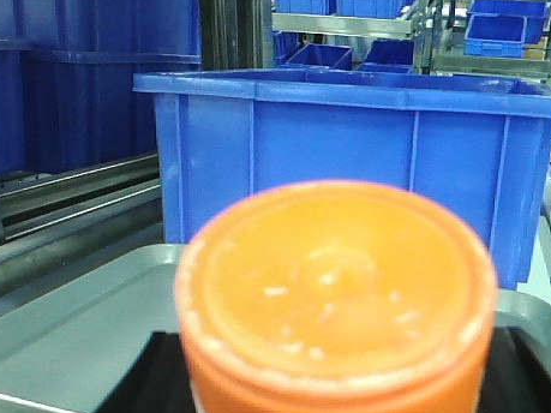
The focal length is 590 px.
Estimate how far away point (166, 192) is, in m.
0.549
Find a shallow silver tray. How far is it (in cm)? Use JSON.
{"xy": [78, 323], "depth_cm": 42.0}
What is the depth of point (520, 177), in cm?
46.4
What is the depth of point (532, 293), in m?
0.524
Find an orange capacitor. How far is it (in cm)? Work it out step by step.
Position in the image: (335, 336)
Edges: (181, 347), (489, 347)
Size in the image = 489 − 181 = 308 px
Real size ≈ 4.2 cm
Distance = focal length × real size ÷ size in the image = 590 × 4.2 ÷ 308 = 8.0 cm
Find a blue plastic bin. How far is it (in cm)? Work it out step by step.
Position in the image: (353, 143)
Edges: (158, 136), (543, 188)
Size in the image = √((543 − 158)² + (188 − 136)²) = 388 px
Real size ≈ 33.2 cm
Distance = focal length × real size ÷ size in the image = 590 × 33.2 ÷ 388 = 50.5 cm
